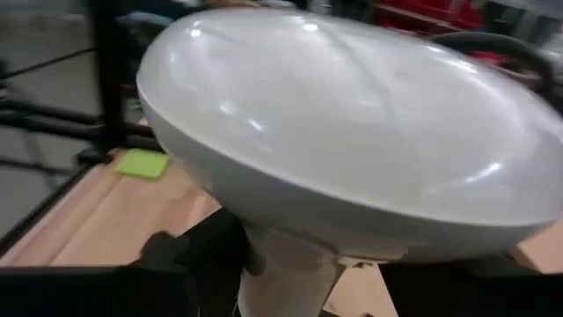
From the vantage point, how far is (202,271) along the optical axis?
0.059 metres

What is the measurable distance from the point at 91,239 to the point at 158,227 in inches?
3.23

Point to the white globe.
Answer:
(351, 132)

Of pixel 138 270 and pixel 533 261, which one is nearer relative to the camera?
pixel 138 270

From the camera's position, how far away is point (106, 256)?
1.150 feet

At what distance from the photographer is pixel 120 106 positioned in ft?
1.653

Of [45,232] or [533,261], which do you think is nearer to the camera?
[45,232]

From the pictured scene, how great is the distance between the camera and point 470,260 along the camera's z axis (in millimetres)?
60

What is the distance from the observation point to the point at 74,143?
514 millimetres

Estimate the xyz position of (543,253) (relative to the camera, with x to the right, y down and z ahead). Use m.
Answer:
(0.512, 0.183, 0.552)

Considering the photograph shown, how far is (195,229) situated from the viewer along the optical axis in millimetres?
76

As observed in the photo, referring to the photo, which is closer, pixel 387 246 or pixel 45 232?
pixel 387 246

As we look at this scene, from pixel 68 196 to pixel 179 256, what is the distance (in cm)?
45.9

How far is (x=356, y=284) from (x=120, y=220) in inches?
13.71

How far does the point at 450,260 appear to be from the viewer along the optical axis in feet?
0.195

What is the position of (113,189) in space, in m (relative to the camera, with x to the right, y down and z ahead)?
(-0.267, 0.047, 0.446)

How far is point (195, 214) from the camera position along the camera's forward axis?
44.3 cm

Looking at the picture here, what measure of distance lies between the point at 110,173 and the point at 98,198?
6.0cm
